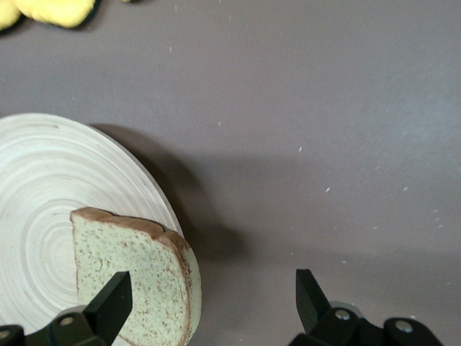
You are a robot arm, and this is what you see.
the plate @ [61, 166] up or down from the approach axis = up
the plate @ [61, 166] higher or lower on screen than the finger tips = higher
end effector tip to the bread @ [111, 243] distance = 13 centimeters
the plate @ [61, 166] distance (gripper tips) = 20 centimeters
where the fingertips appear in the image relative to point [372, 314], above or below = above
